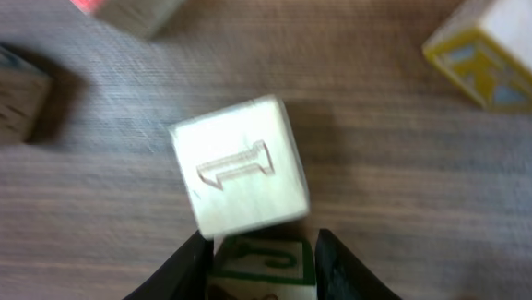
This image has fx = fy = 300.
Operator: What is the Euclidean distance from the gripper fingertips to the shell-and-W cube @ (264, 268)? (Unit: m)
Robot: 0.012
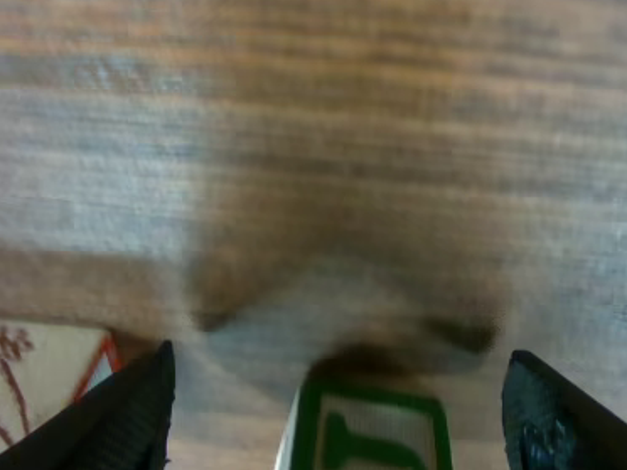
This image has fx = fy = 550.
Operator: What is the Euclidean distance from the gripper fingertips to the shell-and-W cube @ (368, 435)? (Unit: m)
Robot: 0.014
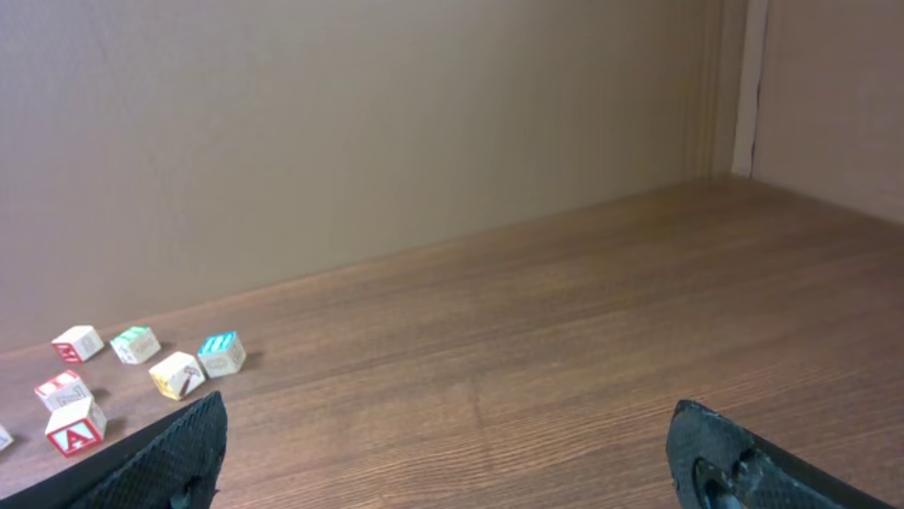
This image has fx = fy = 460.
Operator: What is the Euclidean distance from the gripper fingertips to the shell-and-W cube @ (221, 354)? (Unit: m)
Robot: 0.414
